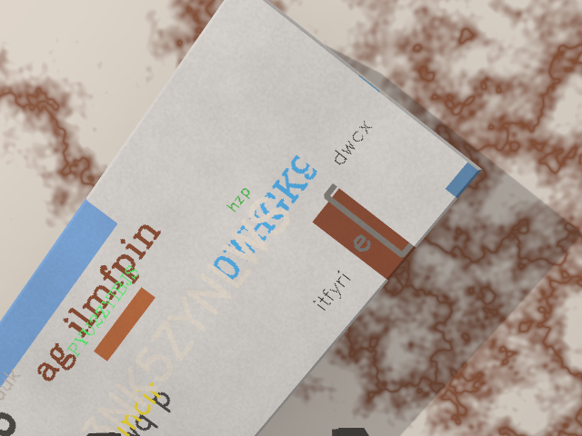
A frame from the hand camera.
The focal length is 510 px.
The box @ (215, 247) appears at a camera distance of 11.9 centimetres.
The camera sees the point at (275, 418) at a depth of 15.4 centimetres.
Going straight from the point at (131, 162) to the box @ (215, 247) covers 2.8 centimetres.
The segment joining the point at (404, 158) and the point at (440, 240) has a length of 3.9 centimetres.
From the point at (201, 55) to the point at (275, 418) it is 10.6 centimetres.
